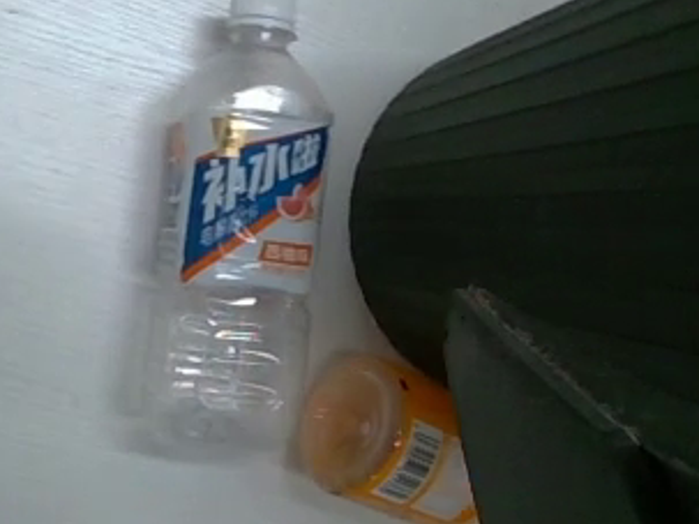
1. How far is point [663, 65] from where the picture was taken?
25.0cm.
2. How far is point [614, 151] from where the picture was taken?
25.9cm.
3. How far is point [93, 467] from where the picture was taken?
40.7cm.
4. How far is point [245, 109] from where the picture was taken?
36.4cm.
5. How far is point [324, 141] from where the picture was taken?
38.0cm.
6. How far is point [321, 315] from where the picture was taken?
45.0cm.
